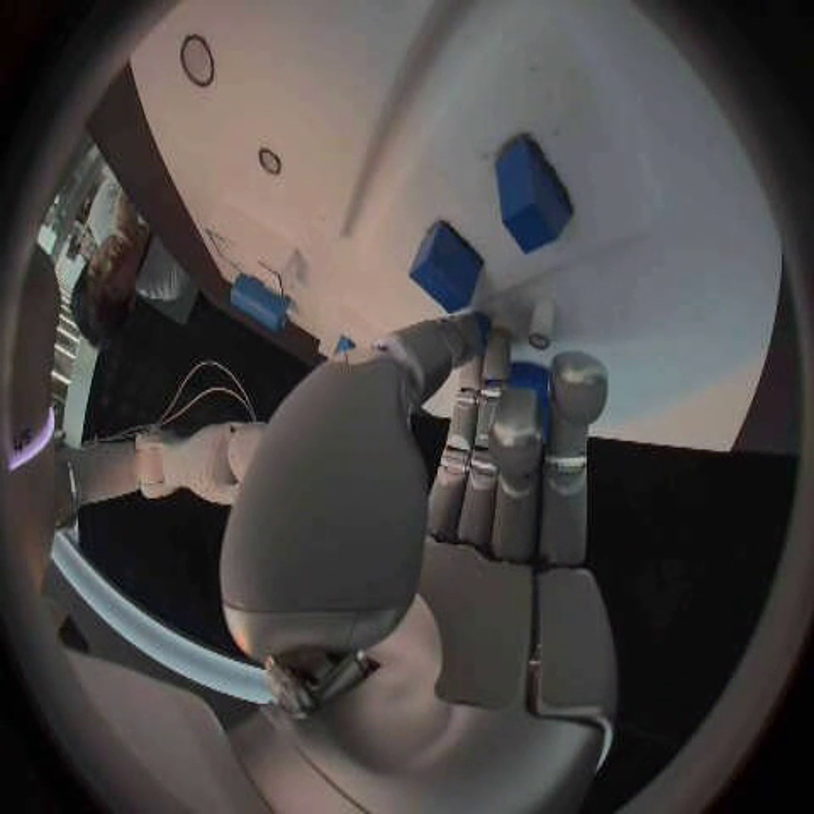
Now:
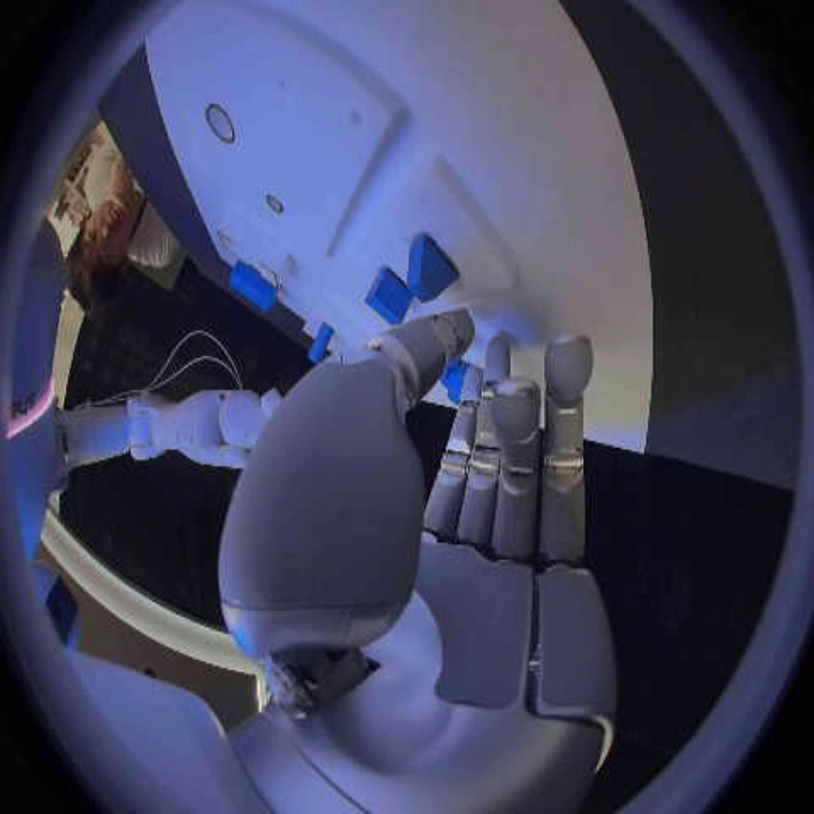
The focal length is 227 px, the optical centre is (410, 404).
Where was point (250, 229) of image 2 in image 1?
[246, 223]
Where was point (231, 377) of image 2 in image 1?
[244, 409]
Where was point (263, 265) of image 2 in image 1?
[265, 266]
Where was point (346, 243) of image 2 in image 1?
[373, 203]
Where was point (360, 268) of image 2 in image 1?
[392, 241]
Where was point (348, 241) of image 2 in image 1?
[375, 199]
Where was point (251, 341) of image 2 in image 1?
[265, 371]
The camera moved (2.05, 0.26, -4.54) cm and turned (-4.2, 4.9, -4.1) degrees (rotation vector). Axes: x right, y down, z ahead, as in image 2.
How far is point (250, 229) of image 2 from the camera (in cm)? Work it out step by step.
In image 1: (246, 223)
Lens distortion: too large to triangulate
Depth ≈ 13.9 cm
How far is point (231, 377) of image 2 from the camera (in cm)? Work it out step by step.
In image 1: (244, 409)
Lens distortion: too large to triangulate
Depth ≈ 53.2 cm
